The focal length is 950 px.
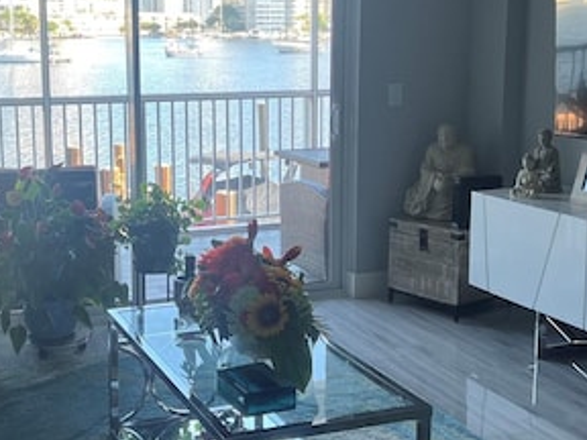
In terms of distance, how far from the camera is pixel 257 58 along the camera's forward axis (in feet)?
17.2

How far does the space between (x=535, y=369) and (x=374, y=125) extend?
59.5 inches

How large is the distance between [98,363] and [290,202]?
176 centimetres

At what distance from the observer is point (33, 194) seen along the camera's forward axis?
12.8 ft

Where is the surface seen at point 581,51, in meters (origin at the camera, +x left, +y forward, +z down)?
(-1.26, 4.20, -0.74)

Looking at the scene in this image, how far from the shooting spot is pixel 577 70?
4241mm

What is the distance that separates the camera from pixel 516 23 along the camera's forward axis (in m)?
4.77

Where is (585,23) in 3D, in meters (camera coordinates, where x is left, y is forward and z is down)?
(-1.26, 4.17, -0.85)

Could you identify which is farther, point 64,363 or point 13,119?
point 13,119

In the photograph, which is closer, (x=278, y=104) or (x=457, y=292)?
(x=457, y=292)

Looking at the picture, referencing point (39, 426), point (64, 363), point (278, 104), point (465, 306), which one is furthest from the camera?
point (278, 104)

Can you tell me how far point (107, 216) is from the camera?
3.95 metres

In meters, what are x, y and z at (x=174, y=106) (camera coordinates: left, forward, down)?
(0.70, 5.56, -0.67)

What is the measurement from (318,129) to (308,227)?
2.59 ft

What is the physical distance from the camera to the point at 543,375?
157 inches

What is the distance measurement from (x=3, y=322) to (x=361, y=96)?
208cm

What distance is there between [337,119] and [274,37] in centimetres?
63

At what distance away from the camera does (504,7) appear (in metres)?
4.76

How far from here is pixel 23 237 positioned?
3817 mm

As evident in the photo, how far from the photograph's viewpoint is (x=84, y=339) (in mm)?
4199

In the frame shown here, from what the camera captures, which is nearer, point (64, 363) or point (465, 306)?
point (64, 363)

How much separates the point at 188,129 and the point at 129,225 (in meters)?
2.06

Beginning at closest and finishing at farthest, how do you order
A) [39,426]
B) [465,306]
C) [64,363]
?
[39,426] → [64,363] → [465,306]
